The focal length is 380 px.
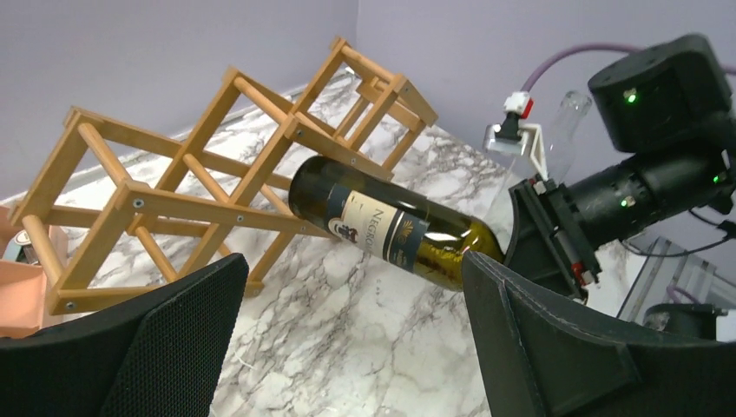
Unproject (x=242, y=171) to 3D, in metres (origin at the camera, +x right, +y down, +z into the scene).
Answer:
(-0.174, -0.056, 0.508)

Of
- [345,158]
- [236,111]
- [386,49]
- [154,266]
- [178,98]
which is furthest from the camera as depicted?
[386,49]

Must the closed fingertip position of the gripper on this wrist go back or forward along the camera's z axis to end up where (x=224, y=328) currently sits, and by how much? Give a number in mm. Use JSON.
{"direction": "back", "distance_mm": 24}

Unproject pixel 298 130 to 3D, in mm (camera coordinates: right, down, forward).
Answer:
(-70, -79, 359)

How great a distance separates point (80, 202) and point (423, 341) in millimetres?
541

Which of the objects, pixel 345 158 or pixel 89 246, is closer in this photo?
pixel 89 246

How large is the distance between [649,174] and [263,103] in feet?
1.128

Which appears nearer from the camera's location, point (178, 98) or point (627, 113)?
point (627, 113)

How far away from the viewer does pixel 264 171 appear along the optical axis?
37.0 centimetres

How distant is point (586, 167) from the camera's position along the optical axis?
0.670m

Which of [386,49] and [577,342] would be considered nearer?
[577,342]

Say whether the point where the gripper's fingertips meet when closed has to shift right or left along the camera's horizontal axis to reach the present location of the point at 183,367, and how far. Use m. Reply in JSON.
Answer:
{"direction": "left", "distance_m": 0.042}

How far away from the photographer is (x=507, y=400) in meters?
0.105

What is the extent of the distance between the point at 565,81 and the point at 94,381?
2.355ft

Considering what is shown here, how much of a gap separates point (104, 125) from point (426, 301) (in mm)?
419

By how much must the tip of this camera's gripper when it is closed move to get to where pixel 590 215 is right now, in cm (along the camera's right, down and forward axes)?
(17.9, -1.7, 14.4)

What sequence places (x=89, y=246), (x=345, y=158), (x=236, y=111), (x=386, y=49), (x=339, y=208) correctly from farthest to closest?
1. (x=386, y=49)
2. (x=236, y=111)
3. (x=345, y=158)
4. (x=339, y=208)
5. (x=89, y=246)

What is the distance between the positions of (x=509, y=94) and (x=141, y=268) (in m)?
0.673

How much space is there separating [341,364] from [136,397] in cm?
39.6

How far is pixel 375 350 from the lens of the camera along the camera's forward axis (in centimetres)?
46.3

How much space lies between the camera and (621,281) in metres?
0.581

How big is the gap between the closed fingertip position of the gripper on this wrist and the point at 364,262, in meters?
0.402

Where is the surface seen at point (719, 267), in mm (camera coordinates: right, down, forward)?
(568, 88, 608)

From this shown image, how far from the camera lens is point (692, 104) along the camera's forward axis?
25.3cm

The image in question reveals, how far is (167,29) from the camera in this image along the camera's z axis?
0.575 meters

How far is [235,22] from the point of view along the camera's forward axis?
2.128 ft

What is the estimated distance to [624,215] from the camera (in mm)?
286
